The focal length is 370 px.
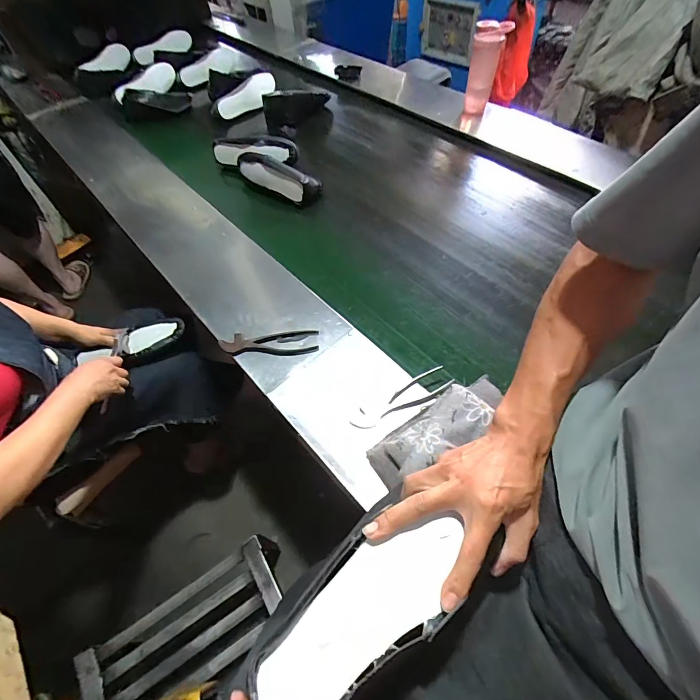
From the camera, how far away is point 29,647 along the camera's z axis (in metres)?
1.082

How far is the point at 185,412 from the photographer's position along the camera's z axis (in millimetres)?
968

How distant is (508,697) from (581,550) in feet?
0.500

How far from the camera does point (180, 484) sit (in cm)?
119.0

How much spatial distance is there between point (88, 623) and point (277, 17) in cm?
248.1

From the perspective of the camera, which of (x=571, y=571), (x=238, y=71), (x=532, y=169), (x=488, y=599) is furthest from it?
(x=238, y=71)

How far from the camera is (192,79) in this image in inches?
61.18

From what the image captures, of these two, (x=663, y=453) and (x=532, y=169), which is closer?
(x=663, y=453)

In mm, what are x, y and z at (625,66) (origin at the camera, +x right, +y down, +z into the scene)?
(890, -914, 1195)

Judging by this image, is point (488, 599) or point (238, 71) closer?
point (488, 599)

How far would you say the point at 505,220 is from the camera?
96.1 centimetres

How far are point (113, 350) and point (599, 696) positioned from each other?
1.006m

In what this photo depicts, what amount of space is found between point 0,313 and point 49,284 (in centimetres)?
121.8

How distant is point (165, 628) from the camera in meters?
0.877

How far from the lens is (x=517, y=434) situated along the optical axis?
0.378 metres

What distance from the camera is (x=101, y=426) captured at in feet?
2.652

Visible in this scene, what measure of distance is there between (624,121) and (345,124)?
0.924m

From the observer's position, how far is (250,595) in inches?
36.00

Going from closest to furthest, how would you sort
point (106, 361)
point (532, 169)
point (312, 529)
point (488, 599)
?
point (488, 599), point (106, 361), point (532, 169), point (312, 529)

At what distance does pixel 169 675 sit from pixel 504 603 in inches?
33.78

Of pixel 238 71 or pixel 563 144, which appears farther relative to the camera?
pixel 238 71

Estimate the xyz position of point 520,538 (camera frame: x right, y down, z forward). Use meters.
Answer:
(0.163, 0.180, 0.354)

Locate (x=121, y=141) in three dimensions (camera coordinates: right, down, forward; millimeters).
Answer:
(-812, -744, 1319)
